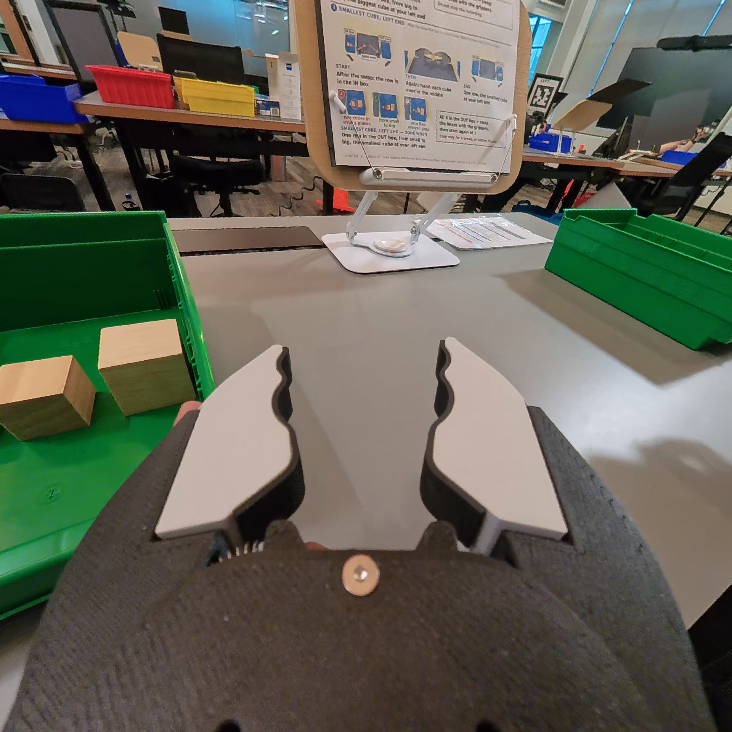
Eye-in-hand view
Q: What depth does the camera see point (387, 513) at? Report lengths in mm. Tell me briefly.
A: Approximately 210mm.
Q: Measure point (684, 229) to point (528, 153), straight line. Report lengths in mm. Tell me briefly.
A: Estimated: 1981mm.
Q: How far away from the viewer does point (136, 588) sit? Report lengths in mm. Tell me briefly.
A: 52mm.
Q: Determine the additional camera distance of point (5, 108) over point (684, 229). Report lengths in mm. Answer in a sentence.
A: My estimate is 509mm.
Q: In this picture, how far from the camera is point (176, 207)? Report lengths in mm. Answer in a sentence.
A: I'd estimate 1923mm.
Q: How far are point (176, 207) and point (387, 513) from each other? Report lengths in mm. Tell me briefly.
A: Roughly 2359mm in a straight line.
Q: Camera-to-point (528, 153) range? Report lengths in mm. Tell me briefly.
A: Around 2048mm.
